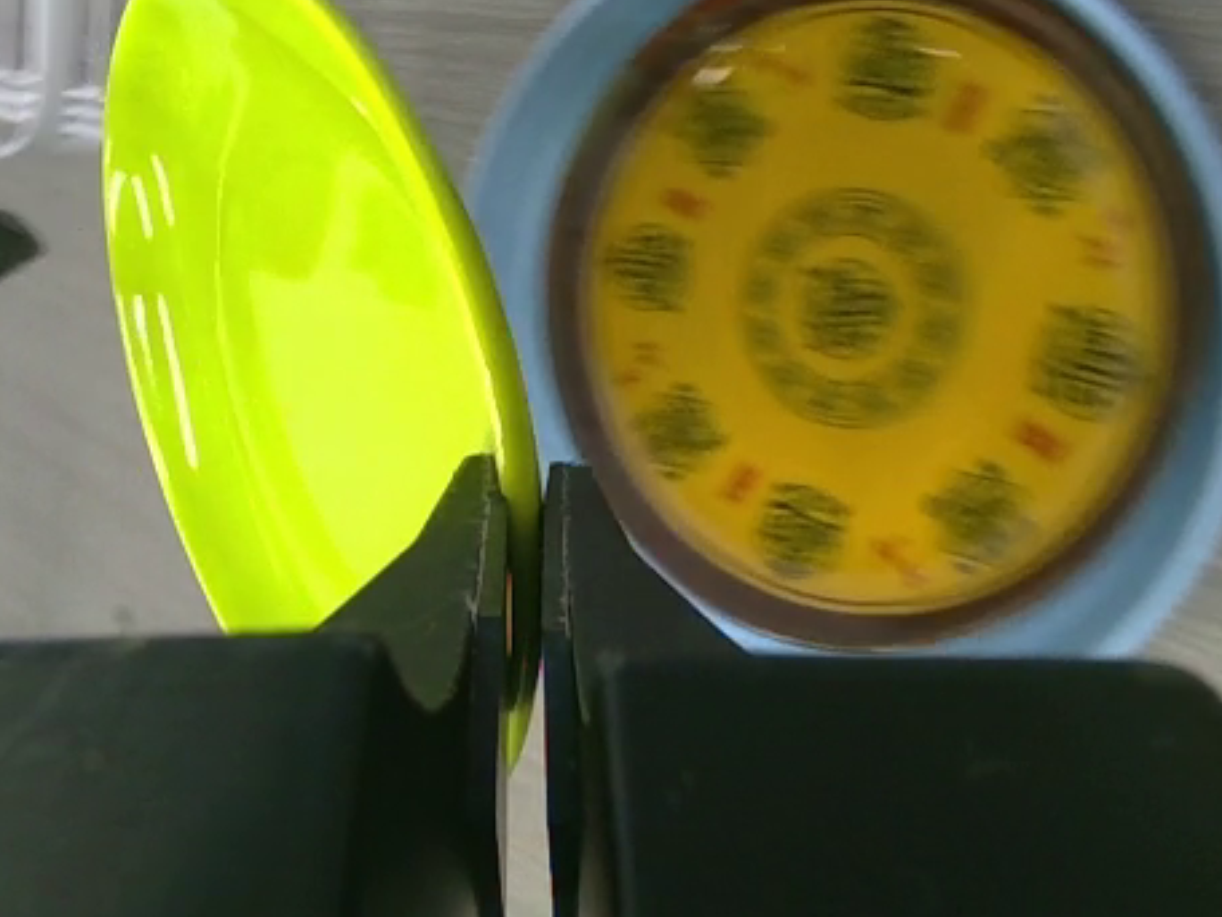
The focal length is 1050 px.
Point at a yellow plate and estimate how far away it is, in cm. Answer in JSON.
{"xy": [880, 266], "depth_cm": 23.5}
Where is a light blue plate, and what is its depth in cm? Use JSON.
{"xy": [1105, 612], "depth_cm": 20.5}
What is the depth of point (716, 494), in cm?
26.3
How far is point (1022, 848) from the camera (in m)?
0.030
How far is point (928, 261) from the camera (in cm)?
22.8
